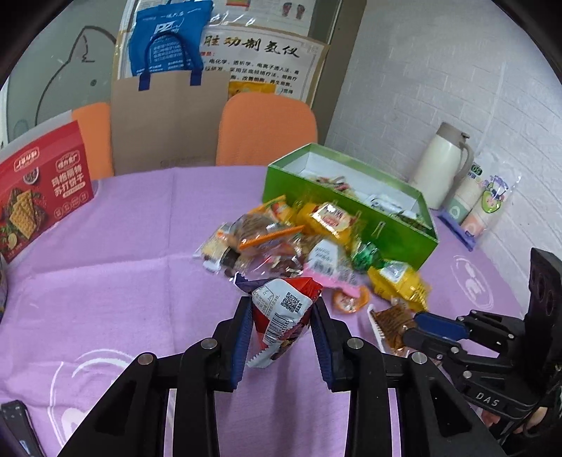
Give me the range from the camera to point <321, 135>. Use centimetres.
Somewhere near 107.6 cm.
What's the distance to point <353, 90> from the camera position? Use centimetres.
Roughly 80.9 cm from the viewpoint.
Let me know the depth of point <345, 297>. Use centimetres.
Approximately 22.0 cm.
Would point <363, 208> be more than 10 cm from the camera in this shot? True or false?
true
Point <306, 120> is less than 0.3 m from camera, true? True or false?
false
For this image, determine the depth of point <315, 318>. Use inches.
4.0 in from the camera.
